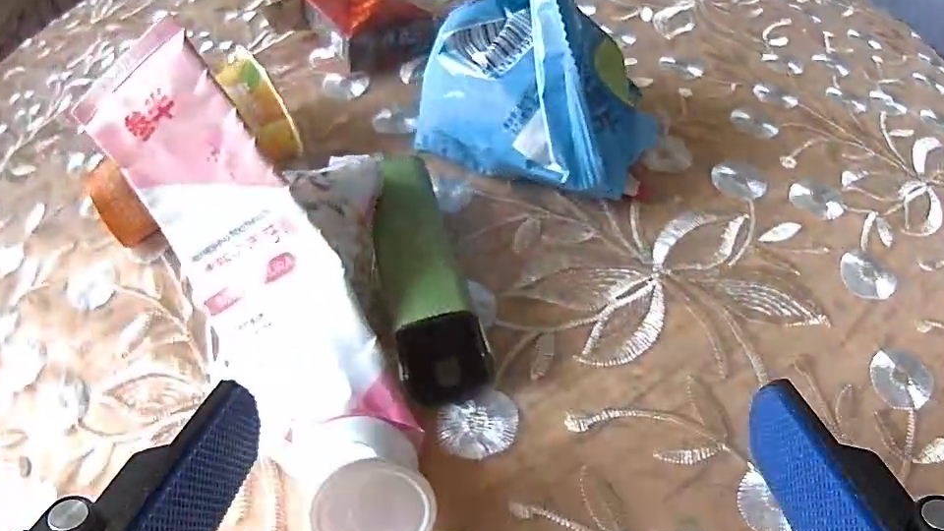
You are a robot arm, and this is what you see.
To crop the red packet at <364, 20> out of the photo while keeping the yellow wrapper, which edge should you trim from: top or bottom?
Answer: top
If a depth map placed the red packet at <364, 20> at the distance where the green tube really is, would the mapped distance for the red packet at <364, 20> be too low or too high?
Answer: too low
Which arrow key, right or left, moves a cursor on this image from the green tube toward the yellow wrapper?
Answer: left
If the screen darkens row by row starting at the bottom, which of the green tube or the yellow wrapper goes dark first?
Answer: the green tube
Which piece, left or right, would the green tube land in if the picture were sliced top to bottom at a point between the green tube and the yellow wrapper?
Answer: right
